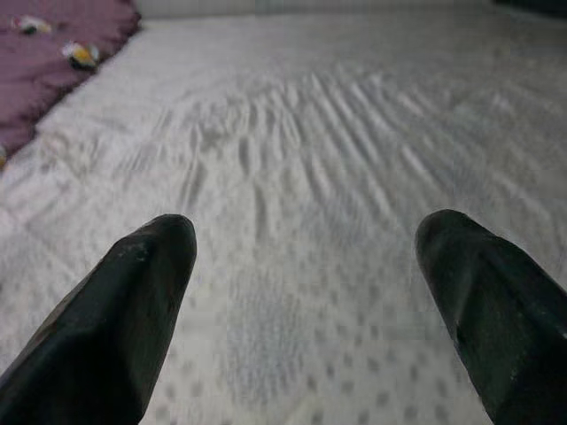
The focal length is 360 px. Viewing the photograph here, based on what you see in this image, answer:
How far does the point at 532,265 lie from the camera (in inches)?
2.70

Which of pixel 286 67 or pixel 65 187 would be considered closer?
pixel 65 187

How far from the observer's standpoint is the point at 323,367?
239 mm

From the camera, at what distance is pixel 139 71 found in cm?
76.9

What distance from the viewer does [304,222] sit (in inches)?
14.04

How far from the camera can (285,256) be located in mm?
320

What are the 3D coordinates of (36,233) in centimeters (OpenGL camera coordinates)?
(-25.1, -2.1, -36.2)

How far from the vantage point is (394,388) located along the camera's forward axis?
0.746ft

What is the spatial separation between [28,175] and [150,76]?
1.225ft

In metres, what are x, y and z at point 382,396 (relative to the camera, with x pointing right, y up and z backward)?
(0.060, -0.114, -0.224)

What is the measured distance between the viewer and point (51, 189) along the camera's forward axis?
0.424m

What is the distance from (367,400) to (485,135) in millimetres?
421

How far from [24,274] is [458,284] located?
36.4 centimetres

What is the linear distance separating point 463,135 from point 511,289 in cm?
49.2

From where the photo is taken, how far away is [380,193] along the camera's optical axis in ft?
1.284

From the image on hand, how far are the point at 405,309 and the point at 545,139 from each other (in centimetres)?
37.5

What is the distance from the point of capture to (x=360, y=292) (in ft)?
0.939

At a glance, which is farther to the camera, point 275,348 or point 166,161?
point 166,161

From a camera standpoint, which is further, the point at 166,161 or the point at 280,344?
the point at 166,161

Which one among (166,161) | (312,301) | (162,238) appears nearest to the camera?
(162,238)

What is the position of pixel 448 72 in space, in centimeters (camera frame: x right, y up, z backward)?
(32.2, 27.9, -71.2)

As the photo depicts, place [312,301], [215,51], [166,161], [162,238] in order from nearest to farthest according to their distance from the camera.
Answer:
[162,238] < [312,301] < [166,161] < [215,51]

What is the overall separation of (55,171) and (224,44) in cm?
60.8
